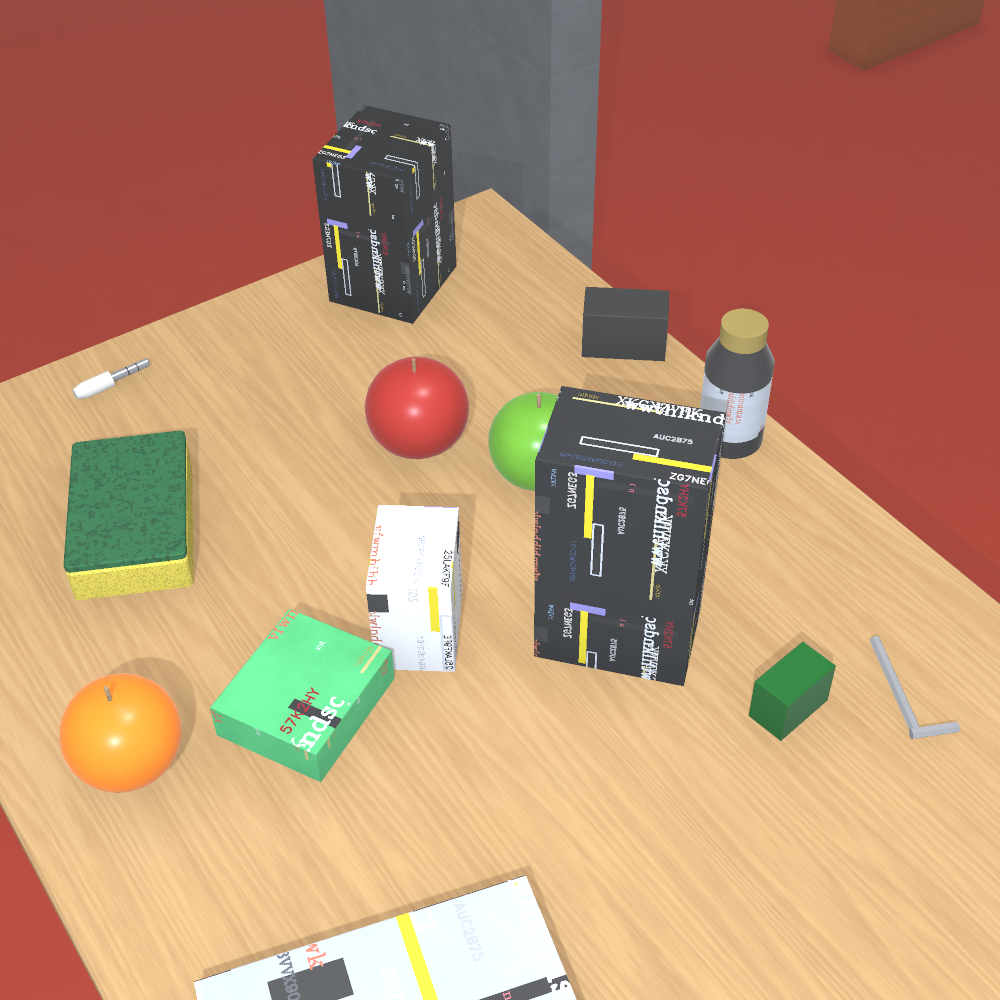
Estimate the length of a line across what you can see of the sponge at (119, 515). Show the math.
Real size ≈ 7.7 cm
Opposite edges: (67, 517), (192, 513)
Apparent size = sqrt((192 - 67)^2 + (517 - 513)^2) = 125 px
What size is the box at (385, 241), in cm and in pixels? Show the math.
Real size ≈ 14.9 cm
Opposite edges: (380, 109), (388, 316)
Apparent size = sqrt((388 - 380)^2 + (316 - 109)^2) = 207 px
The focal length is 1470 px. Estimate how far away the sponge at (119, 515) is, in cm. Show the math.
Distance from the camera = focal length * real size / apparent size = 1470 * 7.7 / 125 = 90.6 cm
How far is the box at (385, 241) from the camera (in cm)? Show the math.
Distance from the camera = focal length * real size / apparent size = 1470 * 14.9 / 207 = 105.8 cm
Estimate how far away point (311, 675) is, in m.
0.83
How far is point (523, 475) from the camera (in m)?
0.94
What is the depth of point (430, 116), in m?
2.33
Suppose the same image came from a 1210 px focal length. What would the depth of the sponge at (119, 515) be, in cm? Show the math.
Distance from the camera = focal length * real size / apparent size = 1210 * 7.7 / 125 = 74.5 cm
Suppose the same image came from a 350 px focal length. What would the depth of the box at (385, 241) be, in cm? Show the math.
Distance from the camera = focal length * real size / apparent size = 350 * 14.9 / 207 = 25.2 cm
